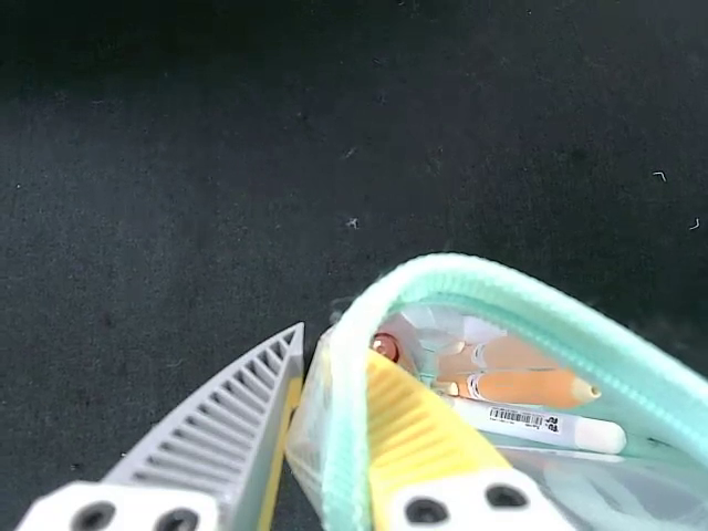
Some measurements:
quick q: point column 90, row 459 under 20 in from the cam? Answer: Yep
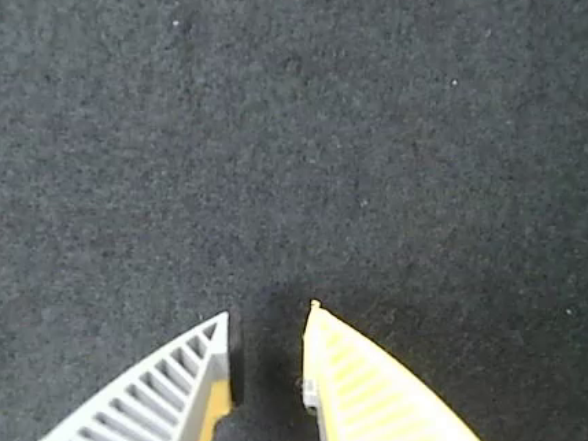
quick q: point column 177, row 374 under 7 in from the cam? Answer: Yep
